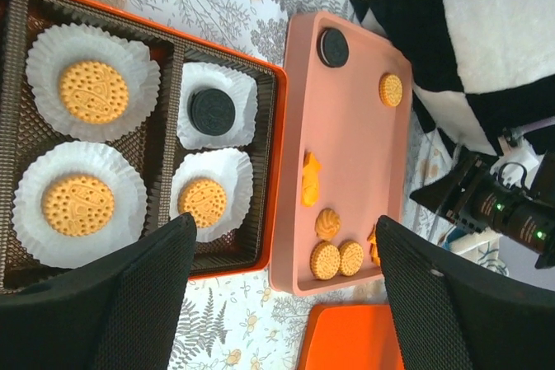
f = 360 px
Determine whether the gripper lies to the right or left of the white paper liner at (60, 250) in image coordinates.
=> right
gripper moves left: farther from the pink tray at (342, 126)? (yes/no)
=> yes
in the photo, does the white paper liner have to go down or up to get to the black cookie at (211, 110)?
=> up
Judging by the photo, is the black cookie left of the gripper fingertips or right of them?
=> left
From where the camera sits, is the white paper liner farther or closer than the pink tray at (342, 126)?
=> closer
